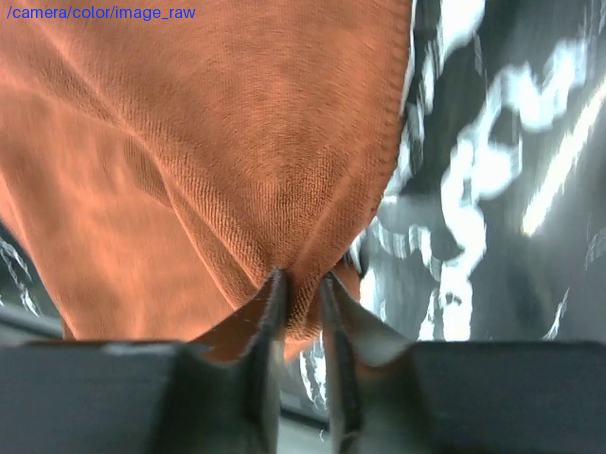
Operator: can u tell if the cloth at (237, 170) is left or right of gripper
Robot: left
